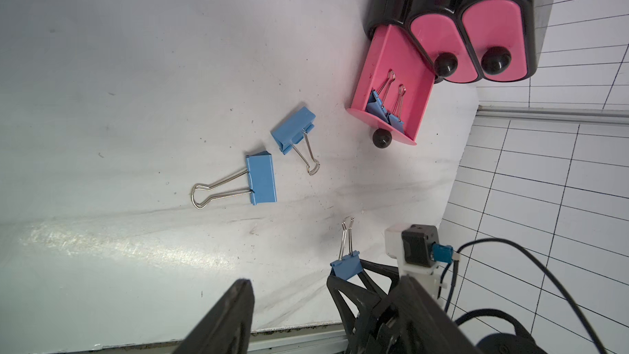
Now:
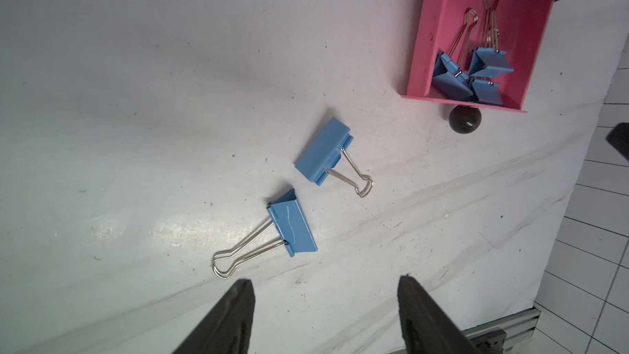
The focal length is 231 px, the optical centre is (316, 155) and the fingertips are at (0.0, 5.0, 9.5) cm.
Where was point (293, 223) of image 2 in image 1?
[261, 176]
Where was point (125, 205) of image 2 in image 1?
[140, 118]
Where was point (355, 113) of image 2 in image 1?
[316, 111]
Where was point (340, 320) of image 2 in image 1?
[276, 280]
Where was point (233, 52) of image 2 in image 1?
[249, 37]
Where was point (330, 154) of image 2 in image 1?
[296, 132]
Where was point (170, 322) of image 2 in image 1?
[141, 236]
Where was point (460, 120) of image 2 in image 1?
[379, 138]
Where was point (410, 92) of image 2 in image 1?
[353, 108]
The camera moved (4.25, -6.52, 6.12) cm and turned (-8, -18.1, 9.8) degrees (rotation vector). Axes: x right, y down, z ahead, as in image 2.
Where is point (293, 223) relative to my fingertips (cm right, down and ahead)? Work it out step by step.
Match in image 1: (261, 176)
Lens distortion: small
With the camera's turn undone = (261, 176) rotated by (8, 18.1, -9.8) degrees = (336, 146)
Shift in y = 146 - 223 = -77 px
Pixels from centre = 146 - 155 = -9 px
Depth = (focal length * move down - pixels from centre * move ahead) / shift = (231 * (-6.52) - (-9) * 6.12) / (-77) = (-1506.12 - (-55.08)) / (-77) = -1451.04 / (-77) = 18.8 cm
Right of the camera: about -1.9 cm
Down from the camera: about 5.2 cm
From the fingertips = (right, down, depth) - fingertips = (-1.9, 5.2, 18.8) - (0.0, 5.0, 9.5) = (-1.9, 0.2, 9.3) cm
Would closing now pinch that exact spot? no
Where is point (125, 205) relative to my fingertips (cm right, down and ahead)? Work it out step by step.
Match in image 1: (140, 118)
Lens distortion: small
With the camera's turn undone = (140, 118) rotated by (8, 18.1, -9.8) degrees = (228, 114)
Shift in x = 228 - 125 = 103 px
Pixels from centre = 228 - 316 = -88 px
Depth = (focal length * move right - pixels from centre * move ahead) / shift = (231 * 4.25 - (-88) * 6.12) / 103 = (981.75 - (-538.56)) / 103 = 1520.31 / 103 = 14.8 cm
Right of the camera: about -12.3 cm
Down from the camera: about 3.0 cm
From the fingertips = (right, down, depth) - fingertips = (-12.3, 3.0, 14.8) - (0.0, 5.0, 9.5) = (-12.3, -2.0, 5.3) cm
Would closing now pinch that exact spot? no
